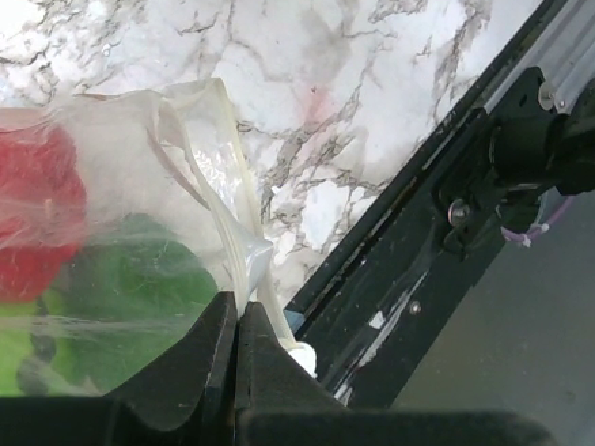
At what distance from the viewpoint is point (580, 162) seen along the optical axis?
434 mm

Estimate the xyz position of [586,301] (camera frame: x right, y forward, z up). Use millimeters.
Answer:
(353, 670, -96)

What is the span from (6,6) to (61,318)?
17.5 centimetres

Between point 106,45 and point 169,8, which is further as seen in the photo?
point 169,8

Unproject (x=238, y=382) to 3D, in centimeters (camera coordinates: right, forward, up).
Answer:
(-1.0, 8.7, -2.7)

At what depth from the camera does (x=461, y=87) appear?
1.669ft

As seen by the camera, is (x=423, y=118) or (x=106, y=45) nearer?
(x=106, y=45)

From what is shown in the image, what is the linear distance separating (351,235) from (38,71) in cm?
25.9

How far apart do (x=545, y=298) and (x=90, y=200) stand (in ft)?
1.736

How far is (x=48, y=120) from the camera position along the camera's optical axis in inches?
11.09

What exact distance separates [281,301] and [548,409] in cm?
42.1

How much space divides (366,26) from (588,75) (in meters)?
0.351

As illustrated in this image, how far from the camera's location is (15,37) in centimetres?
28.2

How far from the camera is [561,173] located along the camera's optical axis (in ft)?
1.499

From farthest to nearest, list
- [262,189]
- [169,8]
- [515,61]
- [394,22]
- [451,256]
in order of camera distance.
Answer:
[515,61] → [451,256] → [394,22] → [262,189] → [169,8]

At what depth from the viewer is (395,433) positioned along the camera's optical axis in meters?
0.032

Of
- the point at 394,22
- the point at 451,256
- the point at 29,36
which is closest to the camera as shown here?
the point at 29,36

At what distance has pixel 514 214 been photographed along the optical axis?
0.567 metres

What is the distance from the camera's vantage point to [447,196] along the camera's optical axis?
0.495 m

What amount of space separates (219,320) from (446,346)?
43.7 centimetres

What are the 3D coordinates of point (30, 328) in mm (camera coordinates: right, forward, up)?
(-116, 221, -46)

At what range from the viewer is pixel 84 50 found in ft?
0.998

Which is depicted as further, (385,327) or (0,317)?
(385,327)
